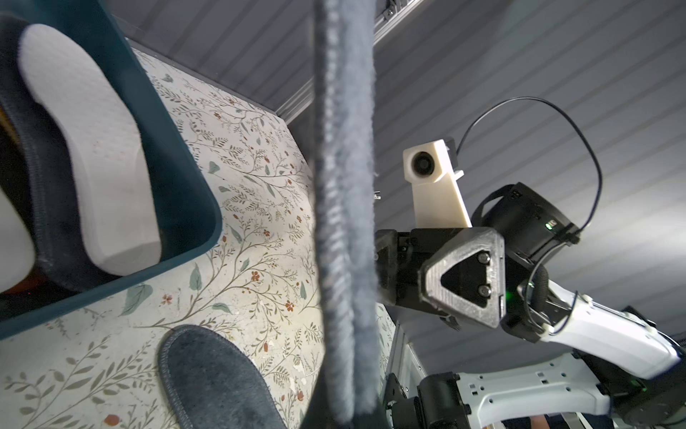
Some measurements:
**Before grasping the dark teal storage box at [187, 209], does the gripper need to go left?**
Yes.

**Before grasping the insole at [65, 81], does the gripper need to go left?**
Yes.

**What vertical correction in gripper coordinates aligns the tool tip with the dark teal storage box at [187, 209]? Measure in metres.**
0.025 metres down.

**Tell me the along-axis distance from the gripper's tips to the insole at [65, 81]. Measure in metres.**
~0.179 metres.

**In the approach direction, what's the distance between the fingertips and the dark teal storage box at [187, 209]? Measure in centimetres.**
~17.3 centimetres.

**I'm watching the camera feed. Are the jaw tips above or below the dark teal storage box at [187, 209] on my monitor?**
Below.

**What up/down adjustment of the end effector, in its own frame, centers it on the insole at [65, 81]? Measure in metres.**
0.091 metres up.

